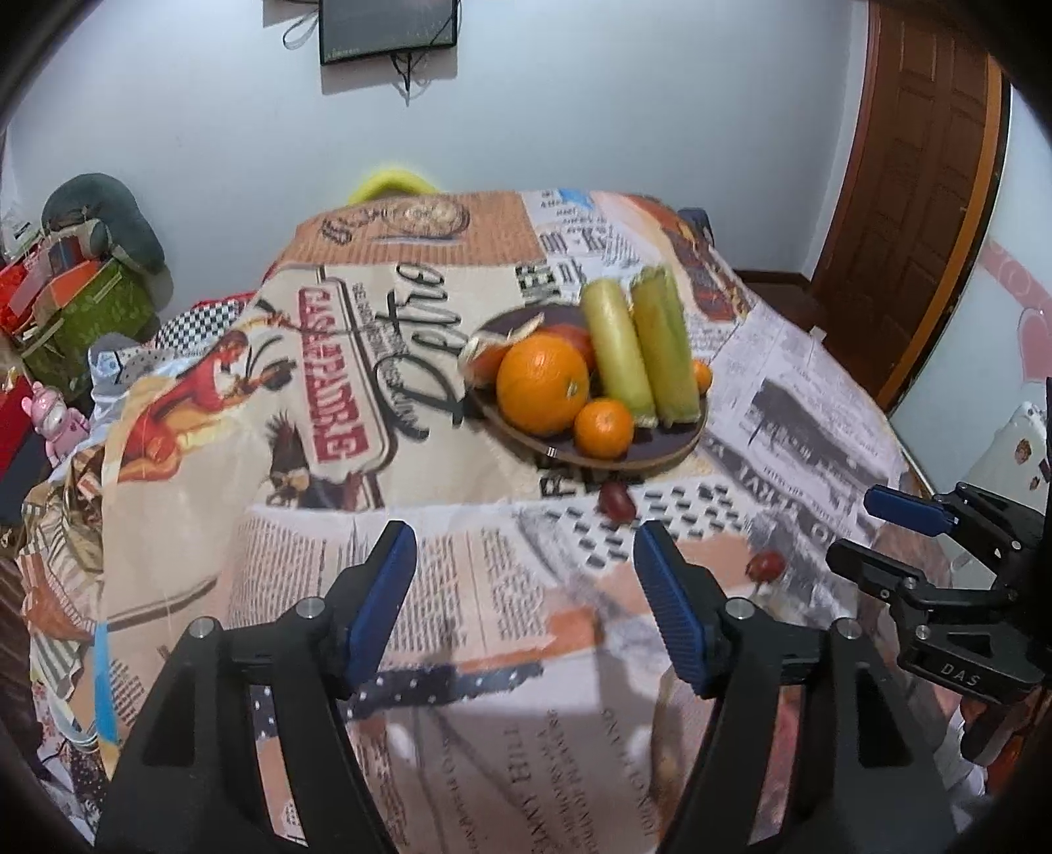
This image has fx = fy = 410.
the fruit at (542, 378) physical width (inches) ... 2.2
distance between the fruit at (542, 378) and the plate at (663, 446) (inches) ... 4.0
the plate at (663, 446) depth value (inches) ... 10.7
distance from camera to the fruit at (542, 378) (inches) ... 9.3
